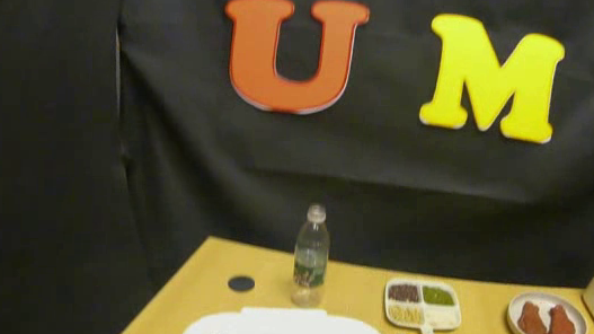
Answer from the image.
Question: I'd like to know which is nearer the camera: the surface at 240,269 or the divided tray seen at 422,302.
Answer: the divided tray seen at 422,302

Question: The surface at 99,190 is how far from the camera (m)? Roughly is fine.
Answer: approx. 0.79 m

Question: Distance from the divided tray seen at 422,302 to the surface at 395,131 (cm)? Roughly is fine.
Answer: approx. 42 cm

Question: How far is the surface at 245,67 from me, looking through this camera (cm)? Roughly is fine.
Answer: approx. 78 cm

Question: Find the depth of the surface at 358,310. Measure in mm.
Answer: approx. 595 mm

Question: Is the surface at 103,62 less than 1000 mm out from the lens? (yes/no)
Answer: yes

